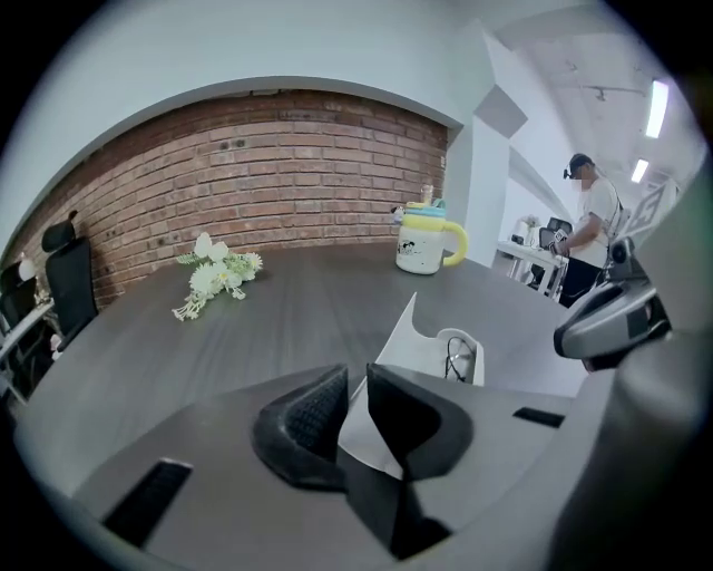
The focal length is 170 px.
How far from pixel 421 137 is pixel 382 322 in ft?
3.298

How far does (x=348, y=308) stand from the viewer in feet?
0.875

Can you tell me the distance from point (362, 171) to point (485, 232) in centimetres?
79.4

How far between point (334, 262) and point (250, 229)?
0.473 meters

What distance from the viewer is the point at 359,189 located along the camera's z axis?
72.5cm

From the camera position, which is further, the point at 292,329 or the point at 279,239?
the point at 279,239

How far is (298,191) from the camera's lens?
0.646m

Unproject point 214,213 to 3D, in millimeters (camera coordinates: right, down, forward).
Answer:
(-606, -299, 554)

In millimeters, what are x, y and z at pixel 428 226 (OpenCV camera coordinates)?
(161, -130, 356)

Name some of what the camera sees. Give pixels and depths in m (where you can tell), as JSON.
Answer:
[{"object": "case", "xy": [430, 340], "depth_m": 0.196}, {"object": "person", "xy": [586, 222]}]

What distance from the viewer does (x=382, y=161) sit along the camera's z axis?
701mm

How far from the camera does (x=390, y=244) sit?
0.687m

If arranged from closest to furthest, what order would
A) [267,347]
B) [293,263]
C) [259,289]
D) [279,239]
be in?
[267,347] < [259,289] < [293,263] < [279,239]

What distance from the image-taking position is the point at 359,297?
29.9 cm

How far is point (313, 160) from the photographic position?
609 millimetres

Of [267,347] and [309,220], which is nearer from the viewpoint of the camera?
[267,347]

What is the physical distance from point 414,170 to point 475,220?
43.1 centimetres

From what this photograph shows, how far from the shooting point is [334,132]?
0.580 m
